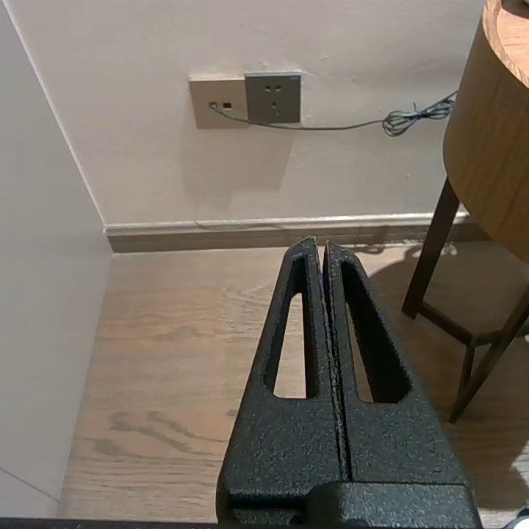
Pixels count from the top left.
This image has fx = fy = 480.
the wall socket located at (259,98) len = 17.4 cm
